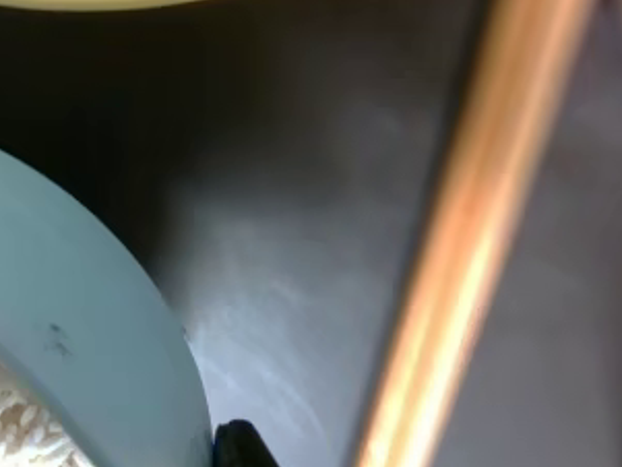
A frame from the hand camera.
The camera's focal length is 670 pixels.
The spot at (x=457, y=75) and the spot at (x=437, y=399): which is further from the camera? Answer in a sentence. The spot at (x=437, y=399) is more distant.
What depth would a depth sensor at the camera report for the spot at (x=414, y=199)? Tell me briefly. Somewhere near 14.0 cm.
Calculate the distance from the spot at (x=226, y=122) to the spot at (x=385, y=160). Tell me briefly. About 3.2 cm.
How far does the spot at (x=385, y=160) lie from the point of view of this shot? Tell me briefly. Depth: 13.6 cm.
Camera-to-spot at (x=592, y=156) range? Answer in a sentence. That's 14.4 cm.
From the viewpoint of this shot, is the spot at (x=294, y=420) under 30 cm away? yes
